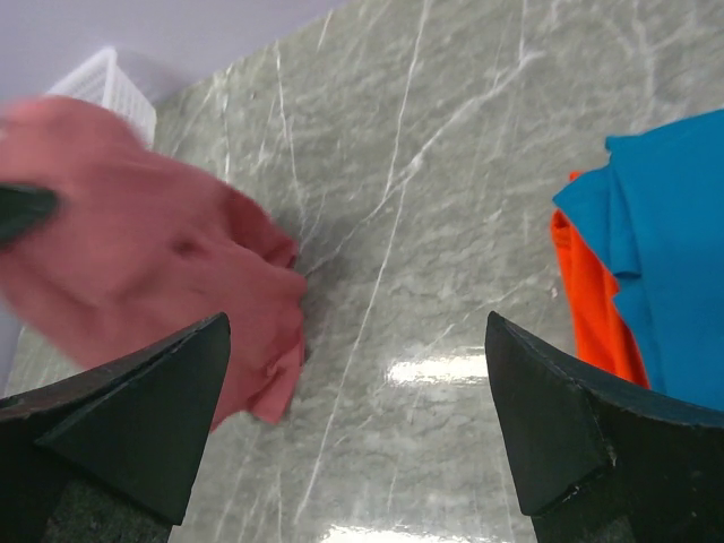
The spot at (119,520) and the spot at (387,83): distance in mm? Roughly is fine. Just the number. 483
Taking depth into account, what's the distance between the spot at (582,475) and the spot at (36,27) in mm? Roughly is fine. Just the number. 823
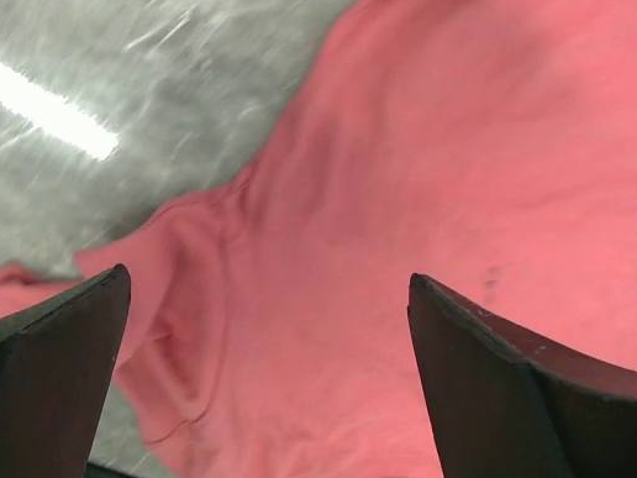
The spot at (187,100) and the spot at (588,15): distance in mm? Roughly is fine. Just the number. 237
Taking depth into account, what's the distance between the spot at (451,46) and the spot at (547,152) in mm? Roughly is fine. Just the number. 101
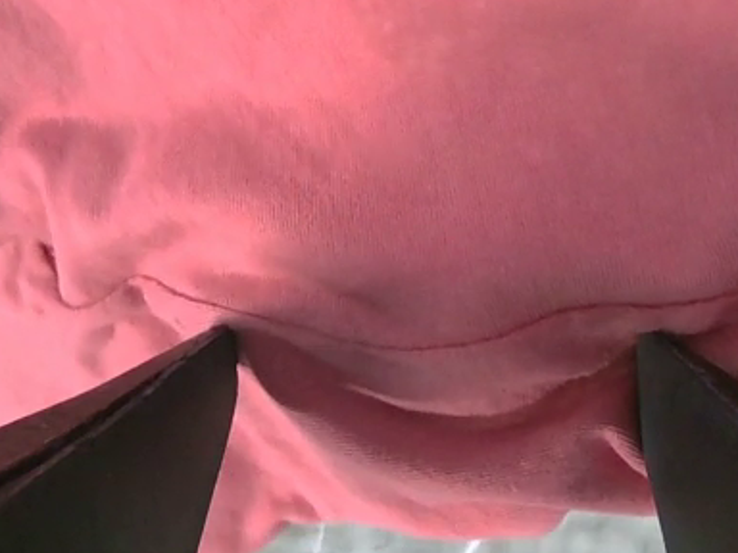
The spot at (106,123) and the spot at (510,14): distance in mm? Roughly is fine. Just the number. 89
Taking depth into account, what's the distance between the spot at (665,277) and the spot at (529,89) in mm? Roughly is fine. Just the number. 40
